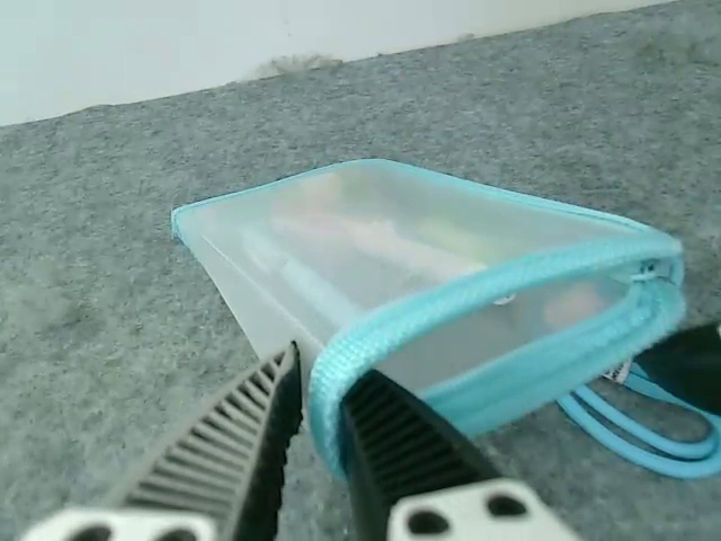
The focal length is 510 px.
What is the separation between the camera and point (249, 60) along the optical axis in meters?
0.400

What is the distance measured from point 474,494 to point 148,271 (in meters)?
0.240

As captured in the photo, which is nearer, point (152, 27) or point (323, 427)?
point (323, 427)

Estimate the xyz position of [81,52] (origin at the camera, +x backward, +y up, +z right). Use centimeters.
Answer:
(-36.9, 15.8, -20.1)

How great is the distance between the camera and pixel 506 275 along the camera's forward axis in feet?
0.375

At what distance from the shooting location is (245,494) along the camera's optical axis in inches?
3.11

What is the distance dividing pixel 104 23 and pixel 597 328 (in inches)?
14.99

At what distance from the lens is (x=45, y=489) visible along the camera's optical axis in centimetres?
19.7

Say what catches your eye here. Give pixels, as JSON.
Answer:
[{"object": "pouch", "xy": [383, 258]}]

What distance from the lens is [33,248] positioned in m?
0.295

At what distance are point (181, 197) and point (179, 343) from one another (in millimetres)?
112

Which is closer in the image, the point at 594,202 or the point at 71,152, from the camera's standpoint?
the point at 594,202

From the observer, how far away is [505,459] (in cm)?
19.1

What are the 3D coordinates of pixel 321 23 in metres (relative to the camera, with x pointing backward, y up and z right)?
(-0.392, 0.190, -0.029)

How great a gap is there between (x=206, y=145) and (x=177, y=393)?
0.193 metres

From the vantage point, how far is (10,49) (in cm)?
35.6

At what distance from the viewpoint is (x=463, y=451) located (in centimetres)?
8.8

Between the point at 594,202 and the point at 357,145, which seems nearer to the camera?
the point at 594,202
